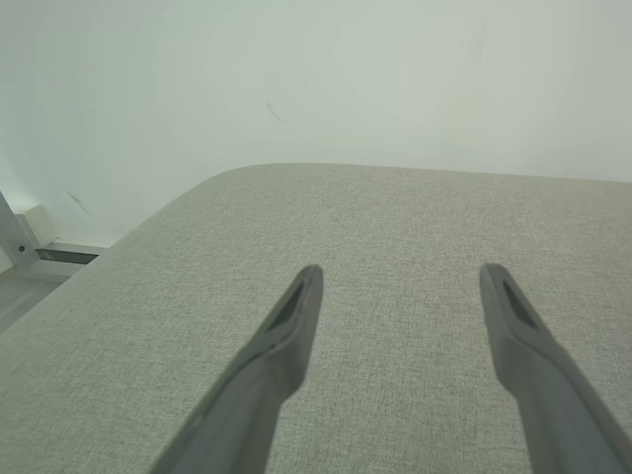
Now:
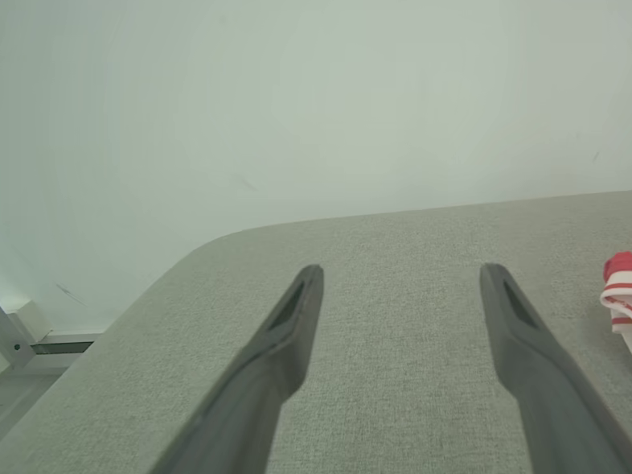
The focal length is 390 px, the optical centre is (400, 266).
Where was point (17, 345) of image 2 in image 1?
[22, 247]
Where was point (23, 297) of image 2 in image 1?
[33, 199]
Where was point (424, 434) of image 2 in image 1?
[455, 417]
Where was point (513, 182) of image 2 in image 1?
[561, 158]
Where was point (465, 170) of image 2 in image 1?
[512, 136]
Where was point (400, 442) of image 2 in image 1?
[427, 420]
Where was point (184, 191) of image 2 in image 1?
[210, 112]
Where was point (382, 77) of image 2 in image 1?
[442, 18]
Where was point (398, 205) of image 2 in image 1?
[433, 163]
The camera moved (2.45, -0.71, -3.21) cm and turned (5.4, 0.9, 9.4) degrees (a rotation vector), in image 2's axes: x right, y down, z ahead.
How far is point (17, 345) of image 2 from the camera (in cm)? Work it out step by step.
Match in image 1: (22, 247)
Lens distortion: too large to triangulate
Depth by eye ≈ 77.6 cm
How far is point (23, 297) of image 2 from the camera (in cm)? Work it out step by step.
Match in image 1: (33, 199)
Lens distortion: too large to triangulate
Depth by eye ≈ 82.6 cm
